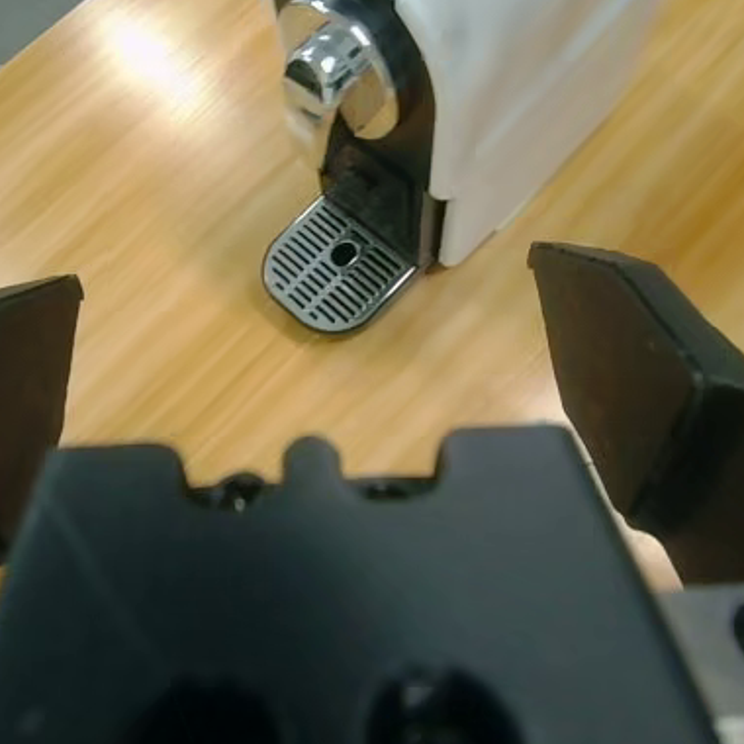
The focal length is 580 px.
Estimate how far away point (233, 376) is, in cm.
38.2
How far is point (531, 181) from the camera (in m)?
0.371
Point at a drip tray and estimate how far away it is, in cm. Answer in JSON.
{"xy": [331, 275], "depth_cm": 37.0}
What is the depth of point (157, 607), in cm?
4.7
